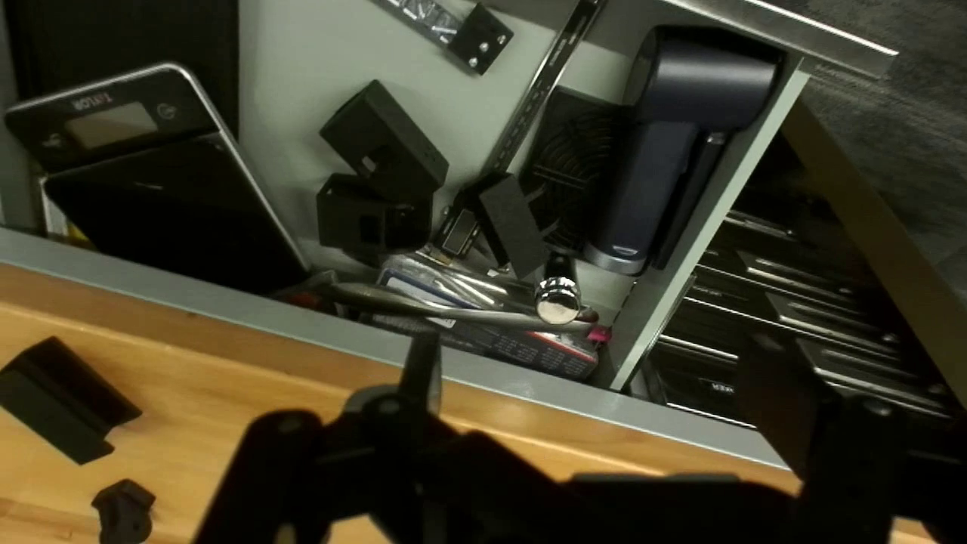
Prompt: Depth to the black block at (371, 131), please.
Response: approximately 14.7 inches

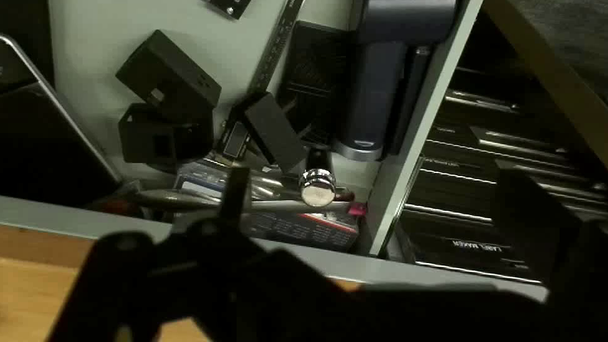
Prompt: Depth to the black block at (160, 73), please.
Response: approximately 15.6 inches

